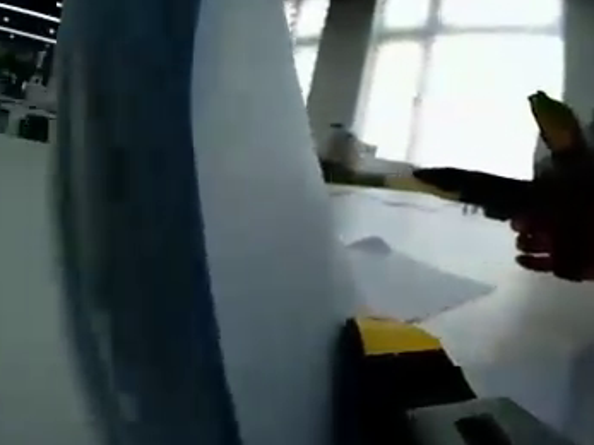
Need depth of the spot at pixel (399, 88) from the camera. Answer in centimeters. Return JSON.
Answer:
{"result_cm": 285}
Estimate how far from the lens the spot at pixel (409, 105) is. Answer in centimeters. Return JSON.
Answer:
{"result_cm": 279}
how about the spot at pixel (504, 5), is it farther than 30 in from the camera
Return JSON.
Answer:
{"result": true}
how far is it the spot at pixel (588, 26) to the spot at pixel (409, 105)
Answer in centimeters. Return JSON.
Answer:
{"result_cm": 164}
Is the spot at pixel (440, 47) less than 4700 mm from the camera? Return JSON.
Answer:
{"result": true}
